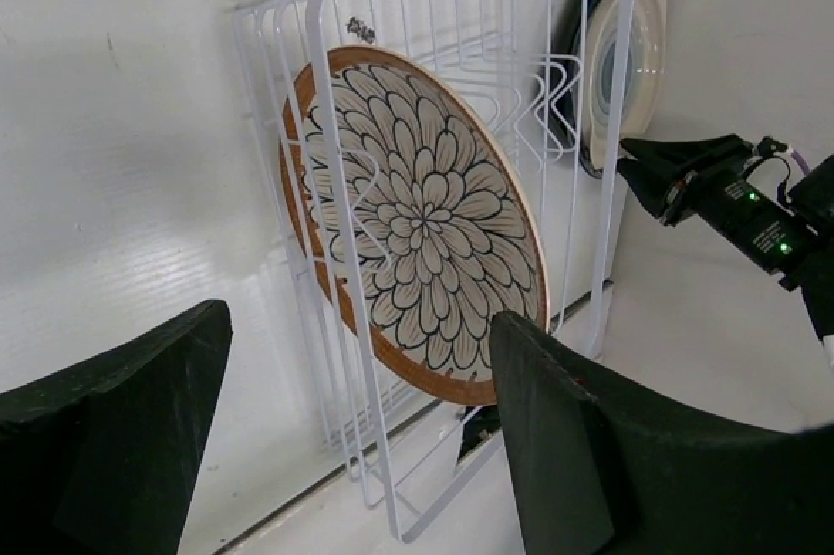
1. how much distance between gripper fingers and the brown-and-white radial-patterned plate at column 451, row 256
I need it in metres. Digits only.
0.170
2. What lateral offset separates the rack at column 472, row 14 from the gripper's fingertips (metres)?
0.082 right
